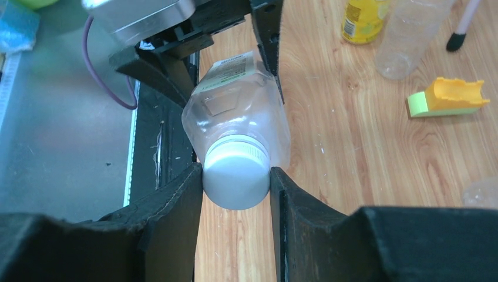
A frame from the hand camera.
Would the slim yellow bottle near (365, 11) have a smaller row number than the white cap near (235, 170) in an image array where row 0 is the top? yes
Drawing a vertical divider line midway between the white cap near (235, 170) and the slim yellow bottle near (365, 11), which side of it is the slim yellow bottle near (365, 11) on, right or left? right
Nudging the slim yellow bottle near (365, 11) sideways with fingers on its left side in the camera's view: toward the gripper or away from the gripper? away from the gripper
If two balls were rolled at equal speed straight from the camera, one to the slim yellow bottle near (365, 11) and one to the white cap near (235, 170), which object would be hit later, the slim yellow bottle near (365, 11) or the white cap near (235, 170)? the slim yellow bottle
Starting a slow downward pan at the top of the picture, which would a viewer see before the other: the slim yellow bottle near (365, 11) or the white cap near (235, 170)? the slim yellow bottle
